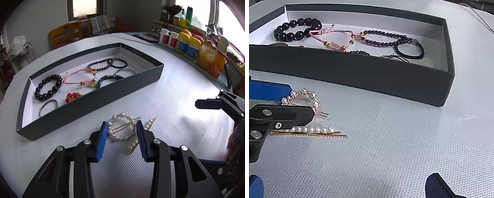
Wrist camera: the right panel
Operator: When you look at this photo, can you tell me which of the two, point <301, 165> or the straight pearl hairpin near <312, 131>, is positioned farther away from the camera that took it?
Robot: The straight pearl hairpin near <312, 131> is further.
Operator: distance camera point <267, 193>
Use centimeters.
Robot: Approximately 12.0 cm.
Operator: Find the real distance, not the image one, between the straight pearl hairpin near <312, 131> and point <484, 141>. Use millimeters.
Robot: That's roughly 159 mm.
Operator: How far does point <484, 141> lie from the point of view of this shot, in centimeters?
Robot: Depth: 16.8 cm.
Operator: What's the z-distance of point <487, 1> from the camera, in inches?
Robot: About 36.5 in.
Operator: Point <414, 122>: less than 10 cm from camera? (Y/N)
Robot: N
